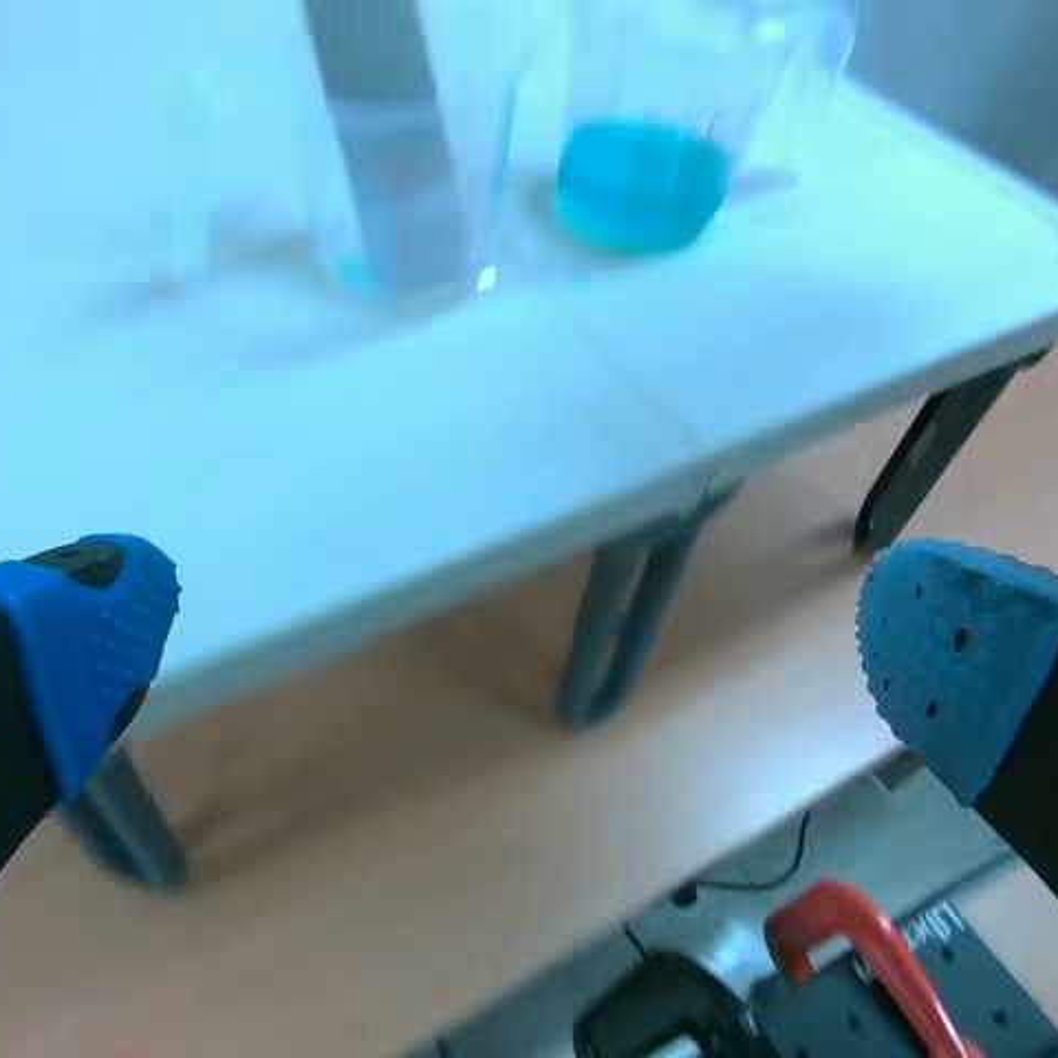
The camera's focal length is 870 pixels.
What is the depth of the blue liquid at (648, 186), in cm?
38.3
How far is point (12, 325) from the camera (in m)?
0.339
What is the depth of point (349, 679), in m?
0.506
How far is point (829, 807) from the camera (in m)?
0.538
